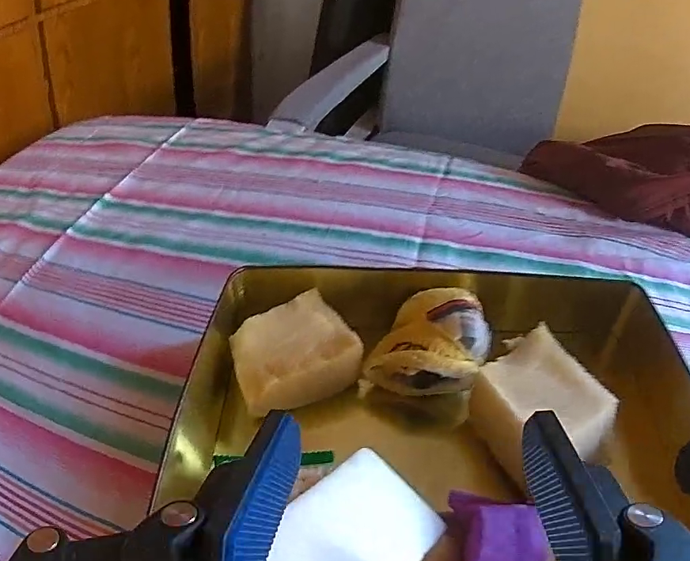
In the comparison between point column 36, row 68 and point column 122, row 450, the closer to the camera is point column 122, row 450.
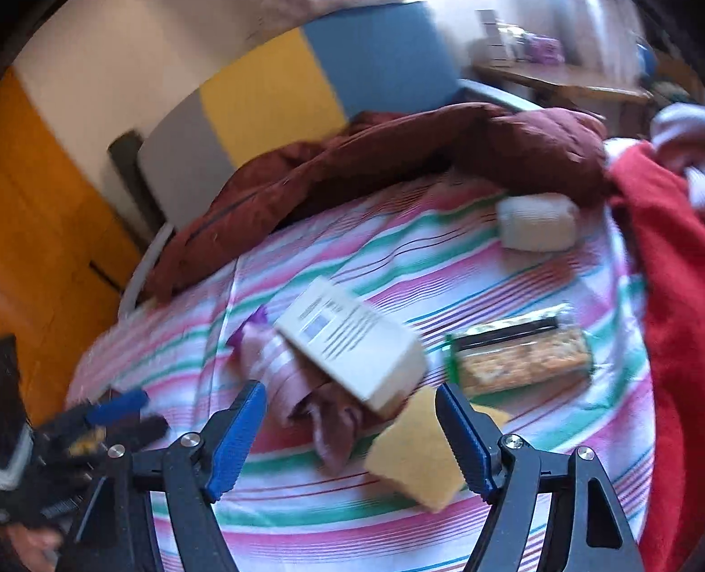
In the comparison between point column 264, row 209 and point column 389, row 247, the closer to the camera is point column 389, row 247.
